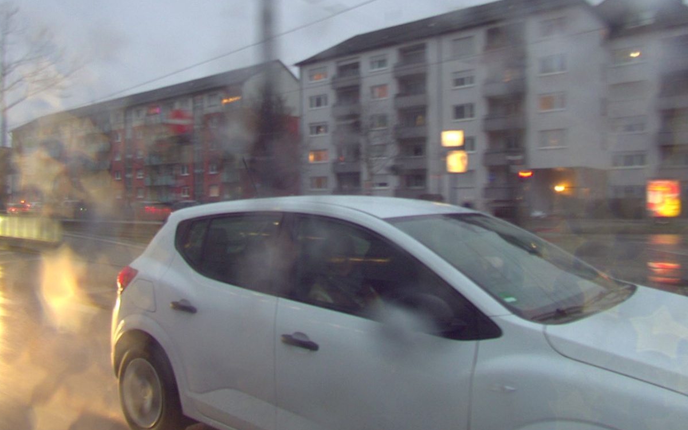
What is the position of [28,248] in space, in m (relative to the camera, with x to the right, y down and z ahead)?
(-9.13, 0.96, 15.97)

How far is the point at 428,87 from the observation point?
48.6 metres

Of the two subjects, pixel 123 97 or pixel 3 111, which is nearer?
pixel 123 97

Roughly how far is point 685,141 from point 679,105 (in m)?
2.61

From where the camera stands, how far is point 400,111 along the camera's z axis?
167 ft

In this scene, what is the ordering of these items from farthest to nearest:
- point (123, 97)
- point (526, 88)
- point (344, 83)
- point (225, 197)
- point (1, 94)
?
point (344, 83)
point (526, 88)
point (1, 94)
point (123, 97)
point (225, 197)

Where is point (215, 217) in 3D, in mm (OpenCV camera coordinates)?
(-772, 16, 3378)

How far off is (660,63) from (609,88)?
12.8 feet

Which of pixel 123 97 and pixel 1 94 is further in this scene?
pixel 1 94

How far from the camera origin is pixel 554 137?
140 ft

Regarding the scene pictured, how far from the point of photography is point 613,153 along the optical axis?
153 feet

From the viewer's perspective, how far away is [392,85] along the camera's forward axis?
5082 cm

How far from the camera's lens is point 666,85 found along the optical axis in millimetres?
45376

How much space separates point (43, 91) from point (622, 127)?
42195 millimetres

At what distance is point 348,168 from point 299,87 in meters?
20.8

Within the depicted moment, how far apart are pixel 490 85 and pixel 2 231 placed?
36069 millimetres

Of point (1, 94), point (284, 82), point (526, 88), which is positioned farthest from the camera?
point (284, 82)

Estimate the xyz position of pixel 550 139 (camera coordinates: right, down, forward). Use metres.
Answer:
(14.99, -5.41, 42.76)

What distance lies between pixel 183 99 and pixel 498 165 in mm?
41541

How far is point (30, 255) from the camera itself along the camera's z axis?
1524 centimetres

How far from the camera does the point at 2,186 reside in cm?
2016

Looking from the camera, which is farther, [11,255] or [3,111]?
[3,111]

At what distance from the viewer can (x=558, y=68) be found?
42178mm
